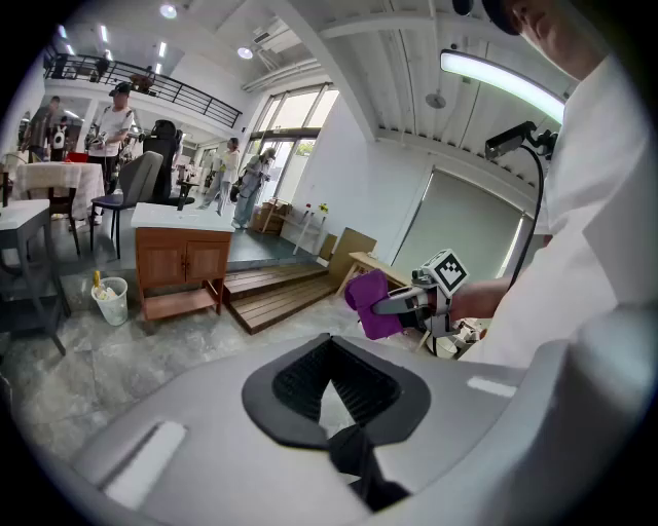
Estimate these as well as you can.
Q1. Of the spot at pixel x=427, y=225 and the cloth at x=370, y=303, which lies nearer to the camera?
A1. The cloth at x=370, y=303

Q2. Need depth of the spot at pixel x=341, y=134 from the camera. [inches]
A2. 108.2in

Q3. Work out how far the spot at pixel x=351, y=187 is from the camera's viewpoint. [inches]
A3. 108.4in

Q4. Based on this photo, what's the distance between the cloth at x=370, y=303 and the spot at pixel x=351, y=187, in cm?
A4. 289.4cm

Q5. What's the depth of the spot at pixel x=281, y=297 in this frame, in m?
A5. 1.661m

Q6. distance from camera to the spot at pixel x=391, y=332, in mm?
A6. 274mm

